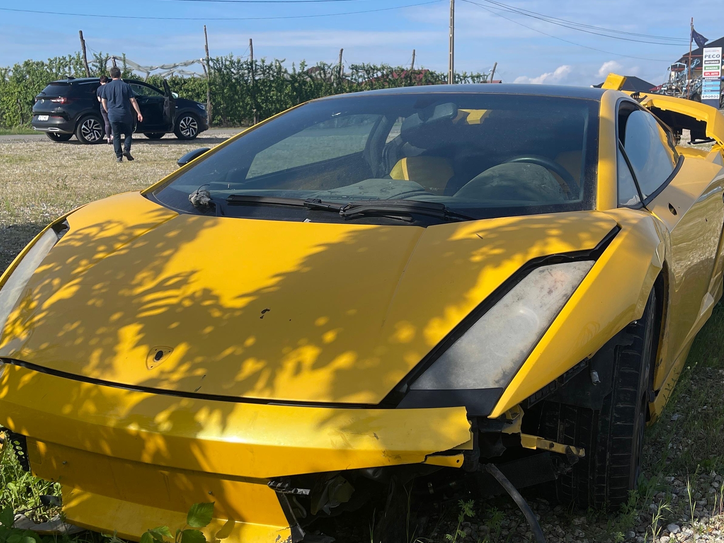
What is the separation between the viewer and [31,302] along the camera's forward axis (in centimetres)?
253

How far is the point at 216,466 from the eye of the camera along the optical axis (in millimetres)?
1894

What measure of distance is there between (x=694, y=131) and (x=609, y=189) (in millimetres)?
2372

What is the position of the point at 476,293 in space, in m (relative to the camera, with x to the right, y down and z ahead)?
(0.30, 0.06, 2.12)

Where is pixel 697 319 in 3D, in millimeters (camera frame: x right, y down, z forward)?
(1451, 206, 3488)

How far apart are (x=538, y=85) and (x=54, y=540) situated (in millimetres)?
2609

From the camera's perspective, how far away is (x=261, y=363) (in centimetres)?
204

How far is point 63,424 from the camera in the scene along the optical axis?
2065 mm

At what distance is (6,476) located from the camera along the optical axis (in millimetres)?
2751

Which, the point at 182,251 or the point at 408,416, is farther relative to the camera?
the point at 182,251

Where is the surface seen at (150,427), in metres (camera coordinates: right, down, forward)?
(-0.49, 0.36, 1.95)

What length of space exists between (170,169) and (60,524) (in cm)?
1130

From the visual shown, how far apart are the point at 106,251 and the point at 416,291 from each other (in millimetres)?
1111

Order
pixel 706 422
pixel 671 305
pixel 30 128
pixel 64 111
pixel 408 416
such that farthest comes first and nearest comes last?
pixel 30 128 > pixel 64 111 > pixel 706 422 > pixel 671 305 > pixel 408 416

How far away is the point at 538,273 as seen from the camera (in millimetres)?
2191

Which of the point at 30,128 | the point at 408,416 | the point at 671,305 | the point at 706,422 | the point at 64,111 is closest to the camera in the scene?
the point at 408,416

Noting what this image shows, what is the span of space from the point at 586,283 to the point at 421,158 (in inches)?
44.8

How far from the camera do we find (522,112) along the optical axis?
128 inches

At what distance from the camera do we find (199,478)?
1.97 m

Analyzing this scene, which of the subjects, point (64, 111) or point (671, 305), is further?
point (64, 111)

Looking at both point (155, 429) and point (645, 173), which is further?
point (645, 173)

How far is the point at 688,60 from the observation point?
61365 millimetres

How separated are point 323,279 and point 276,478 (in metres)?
0.60
